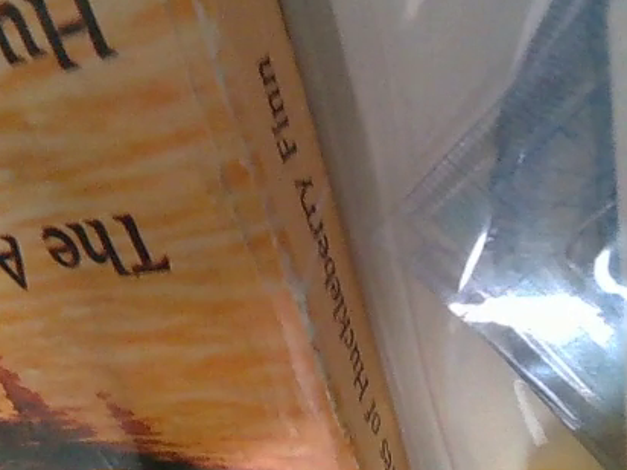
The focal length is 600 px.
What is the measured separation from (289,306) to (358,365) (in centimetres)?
1.8

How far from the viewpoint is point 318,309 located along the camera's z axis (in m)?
0.073

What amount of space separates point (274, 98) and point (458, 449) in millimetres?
62

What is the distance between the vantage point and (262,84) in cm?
6.7

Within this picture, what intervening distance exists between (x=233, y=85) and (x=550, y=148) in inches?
1.40

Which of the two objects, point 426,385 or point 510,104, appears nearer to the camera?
point 510,104

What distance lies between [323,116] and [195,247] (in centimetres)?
2.3

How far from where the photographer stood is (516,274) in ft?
0.250

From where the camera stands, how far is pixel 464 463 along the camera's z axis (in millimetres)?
94

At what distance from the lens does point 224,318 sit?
7.3cm

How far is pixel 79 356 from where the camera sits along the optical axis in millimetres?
82

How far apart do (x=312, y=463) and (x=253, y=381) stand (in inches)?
0.60

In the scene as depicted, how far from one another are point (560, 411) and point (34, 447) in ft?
0.267

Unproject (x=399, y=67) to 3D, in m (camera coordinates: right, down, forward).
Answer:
(0.010, -0.019, 0.070)

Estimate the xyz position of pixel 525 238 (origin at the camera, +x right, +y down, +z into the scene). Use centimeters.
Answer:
(2.6, 0.0, 7.3)

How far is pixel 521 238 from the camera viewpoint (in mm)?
74

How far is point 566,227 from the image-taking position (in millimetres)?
71

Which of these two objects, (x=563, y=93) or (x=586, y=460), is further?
(x=586, y=460)

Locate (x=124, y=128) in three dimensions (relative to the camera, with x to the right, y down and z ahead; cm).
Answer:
(-2.0, -1.1, 6.5)

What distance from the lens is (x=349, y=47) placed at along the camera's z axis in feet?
0.233
